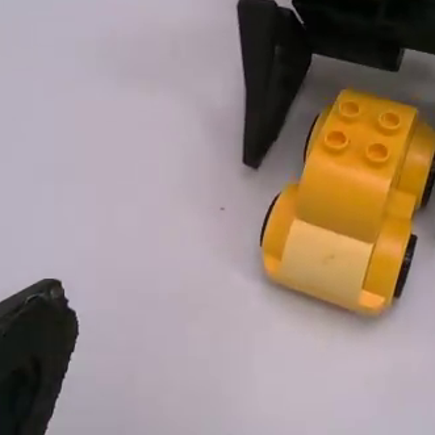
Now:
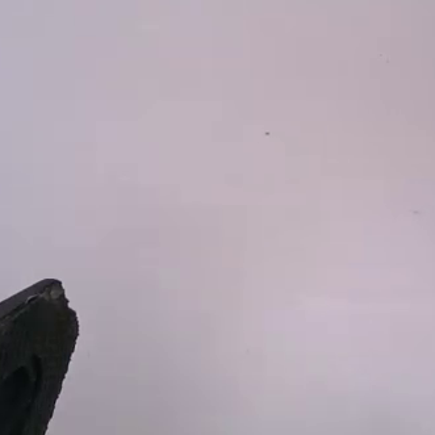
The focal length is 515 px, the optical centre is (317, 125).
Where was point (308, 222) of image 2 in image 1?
[270, 293]
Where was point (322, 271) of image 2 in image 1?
[290, 340]
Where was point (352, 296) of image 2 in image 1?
[323, 360]
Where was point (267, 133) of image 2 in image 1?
[221, 210]
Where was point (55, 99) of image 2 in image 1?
[9, 210]
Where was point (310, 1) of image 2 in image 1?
hidden
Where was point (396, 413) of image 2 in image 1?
out of view
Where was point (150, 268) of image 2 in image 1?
[117, 367]
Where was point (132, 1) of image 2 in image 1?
[77, 103]
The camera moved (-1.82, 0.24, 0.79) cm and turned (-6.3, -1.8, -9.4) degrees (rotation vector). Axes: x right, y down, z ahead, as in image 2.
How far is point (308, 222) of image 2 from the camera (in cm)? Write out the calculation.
Match in image 1: (270, 293)
Lens distortion: small
Corrected for the turn = (270, 293) rotated by (6.3, 1.8, 9.4) degrees = (266, 224)
Disparity in x = 266 − 308 = -42 px
Pixels from centre = 266 − 317 = -51 px
Depth = (focal length × move right − pixels from centre × move ahead) ÷ disparity = (515 × (-1.82) − (-51) × 0.79) ÷ (-42) = (-937.3 − (-40.29)) ÷ (-42) = -897.01 ÷ (-42) = 21.4 cm
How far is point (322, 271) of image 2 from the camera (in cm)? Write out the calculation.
Match in image 1: (290, 340)
Lens distortion: small
Corrected for the turn = (290, 340) rotated by (6.3, 1.8, 9.4) degrees = (278, 270)
Disparity in x = 278 − 322 = -44 px
Pixels from centre = 278 − 317 = -39 px
Depth = (focal length × move right − pixels from centre × move ahead) ÷ disparity = (515 × (-1.82) − (-39) × 0.79) ÷ (-44) = (-937.3 − (-30.81)) ÷ (-44) = -906.49 ÷ (-44) = 20.6 cm
